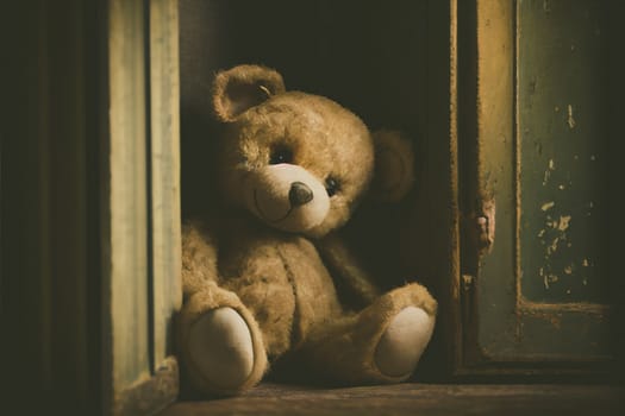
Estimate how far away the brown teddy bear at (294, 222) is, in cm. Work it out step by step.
Edges: (238, 65), (236, 394)
True span ~ 28.9 cm
Span in the image = sqrt((238 - 236)**2 + (394 - 65)**2) = 329 px
Focal length ~ 1580 px
Distance from the camera = focal length * true span / span in the image = 1580 * 28.9 / 329 = 138.8 cm
